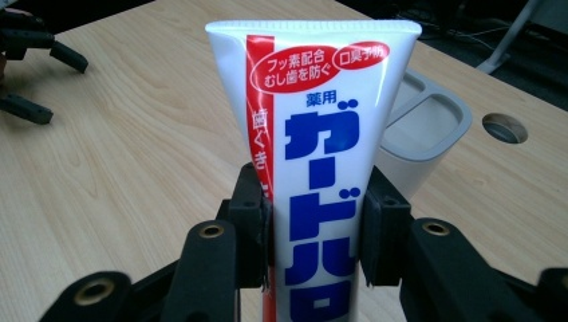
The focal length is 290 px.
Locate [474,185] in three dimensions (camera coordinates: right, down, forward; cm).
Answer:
(19.4, 2.5, 29.3)

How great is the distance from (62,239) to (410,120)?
0.991 feet

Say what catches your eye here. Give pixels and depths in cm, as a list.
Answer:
- toothpaste tube (322,167): 7.7 cm

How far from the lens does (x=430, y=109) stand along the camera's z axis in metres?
0.201

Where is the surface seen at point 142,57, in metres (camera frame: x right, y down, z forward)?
(-0.200, -0.147, 0.411)

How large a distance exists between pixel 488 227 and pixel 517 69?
1.652m

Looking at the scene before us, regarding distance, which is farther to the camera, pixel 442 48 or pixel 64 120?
pixel 442 48

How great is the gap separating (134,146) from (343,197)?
297 millimetres

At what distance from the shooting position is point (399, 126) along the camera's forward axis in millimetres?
198

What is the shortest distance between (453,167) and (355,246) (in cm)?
27.2

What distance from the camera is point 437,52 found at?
1.406 ft

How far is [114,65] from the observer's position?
400 mm

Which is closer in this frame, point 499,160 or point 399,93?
point 399,93

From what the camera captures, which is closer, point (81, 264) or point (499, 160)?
point (81, 264)

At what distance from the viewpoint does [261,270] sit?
76 millimetres

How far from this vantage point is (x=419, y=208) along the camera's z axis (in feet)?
0.906

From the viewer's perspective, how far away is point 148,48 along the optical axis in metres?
0.423

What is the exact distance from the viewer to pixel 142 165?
0.988 feet
